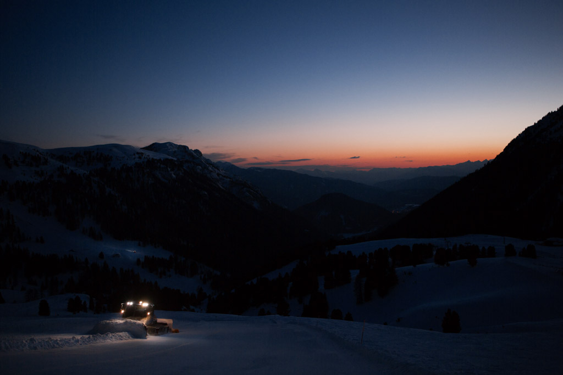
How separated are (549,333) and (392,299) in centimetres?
3723

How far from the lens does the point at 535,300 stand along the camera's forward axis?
95.0 ft

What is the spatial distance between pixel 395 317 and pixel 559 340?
28.7 m

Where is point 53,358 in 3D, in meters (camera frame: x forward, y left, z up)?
(9.00, 7.75, -5.83)

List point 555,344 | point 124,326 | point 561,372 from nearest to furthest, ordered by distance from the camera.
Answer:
point 561,372, point 555,344, point 124,326

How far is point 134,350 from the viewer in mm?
11461

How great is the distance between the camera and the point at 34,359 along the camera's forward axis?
871 cm

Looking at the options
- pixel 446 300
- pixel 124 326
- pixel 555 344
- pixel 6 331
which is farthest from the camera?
pixel 446 300

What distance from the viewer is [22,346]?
10547 mm

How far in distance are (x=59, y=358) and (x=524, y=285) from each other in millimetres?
46129

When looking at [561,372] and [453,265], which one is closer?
[561,372]

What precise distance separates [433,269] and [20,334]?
5793 cm

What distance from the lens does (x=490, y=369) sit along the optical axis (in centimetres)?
877

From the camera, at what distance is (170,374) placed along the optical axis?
7.77 metres

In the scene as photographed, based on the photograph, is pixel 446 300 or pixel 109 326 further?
pixel 446 300

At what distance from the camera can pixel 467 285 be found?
133 ft

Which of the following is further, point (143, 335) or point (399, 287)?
point (399, 287)

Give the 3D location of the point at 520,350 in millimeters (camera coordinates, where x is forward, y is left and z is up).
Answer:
(11250, -10148, -6937)

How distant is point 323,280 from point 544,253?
47243 mm

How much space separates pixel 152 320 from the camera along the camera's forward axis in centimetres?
2153

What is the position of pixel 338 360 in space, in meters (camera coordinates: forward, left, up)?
(10.20, -2.21, -6.69)

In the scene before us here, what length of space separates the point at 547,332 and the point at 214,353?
17487mm

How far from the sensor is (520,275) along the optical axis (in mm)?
36438
